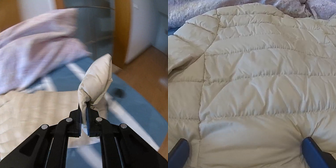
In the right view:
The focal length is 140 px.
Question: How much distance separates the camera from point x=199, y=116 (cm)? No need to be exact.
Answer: 10 centimeters

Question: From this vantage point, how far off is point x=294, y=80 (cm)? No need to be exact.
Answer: 13 centimeters

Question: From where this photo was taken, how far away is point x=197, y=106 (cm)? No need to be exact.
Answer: 11 centimeters

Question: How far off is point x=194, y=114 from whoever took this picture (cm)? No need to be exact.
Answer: 11 centimeters

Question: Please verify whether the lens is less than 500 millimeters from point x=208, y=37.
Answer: yes

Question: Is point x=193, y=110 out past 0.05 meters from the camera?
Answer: yes

